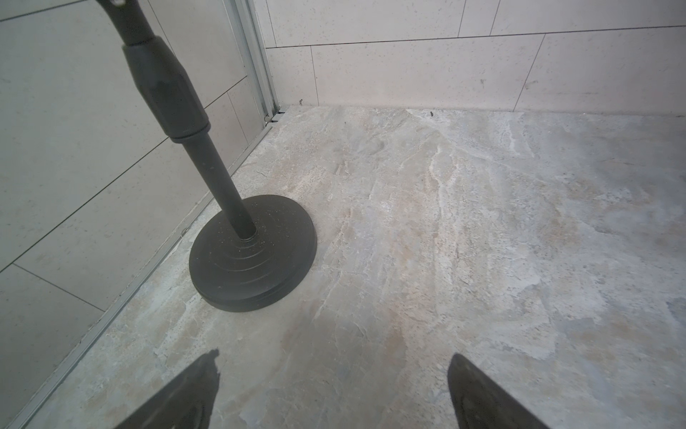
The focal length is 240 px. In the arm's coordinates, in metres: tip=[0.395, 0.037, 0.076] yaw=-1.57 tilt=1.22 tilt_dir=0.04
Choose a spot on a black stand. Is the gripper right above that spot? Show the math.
Black stand: pixel (253, 251)
Where the gripper would land: (348, 393)
Gap right in the image ~ -0.075 m
Gap up in the image ~ 0.094 m
Image right, in the arm's axes = (cos(yaw), sin(yaw)) = (cos(-1.57), sin(-1.57)) = (0.001, -1.000)
Image up, in the arm's axes = (-sin(yaw), cos(yaw)) = (1.000, 0.001)
Move = gap right * image right + gap up * image up = -0.075 * (0.001, -1.000) + 0.094 * (1.000, 0.001) = (0.094, 0.075) m
Target = tip + move = (0.395, 0.037) + (0.094, 0.075) = (0.489, 0.112) m
Distance to move = sqrt(0.094**2 + 0.075**2) = 0.120 m
Lined up (within 0.02 m)? 0.120 >= 0.02, so no
